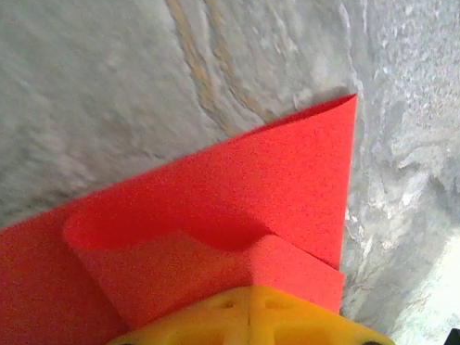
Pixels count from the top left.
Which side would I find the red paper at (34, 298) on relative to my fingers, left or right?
Left, I think.
